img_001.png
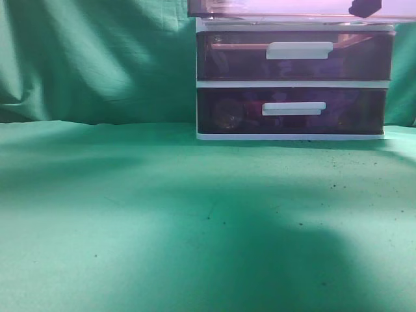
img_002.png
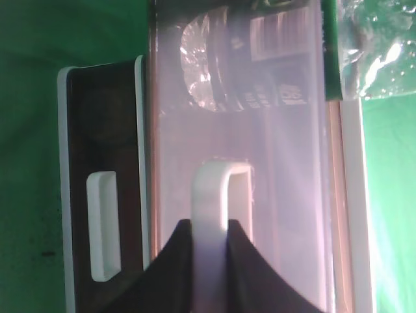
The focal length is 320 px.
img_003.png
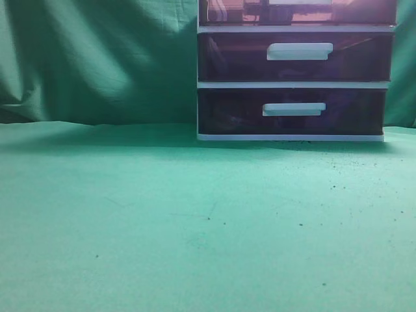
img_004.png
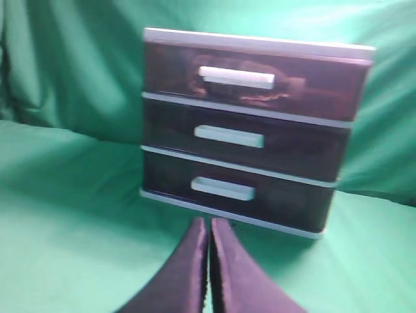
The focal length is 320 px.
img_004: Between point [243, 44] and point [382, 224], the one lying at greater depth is point [382, 224].
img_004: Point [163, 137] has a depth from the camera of 53cm.
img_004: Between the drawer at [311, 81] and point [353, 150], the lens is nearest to the drawer at [311, 81].
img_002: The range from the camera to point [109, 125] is 33cm.
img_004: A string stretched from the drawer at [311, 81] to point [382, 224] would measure 29cm.
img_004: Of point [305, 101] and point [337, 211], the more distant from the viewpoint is point [337, 211].
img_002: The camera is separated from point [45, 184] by 32cm.
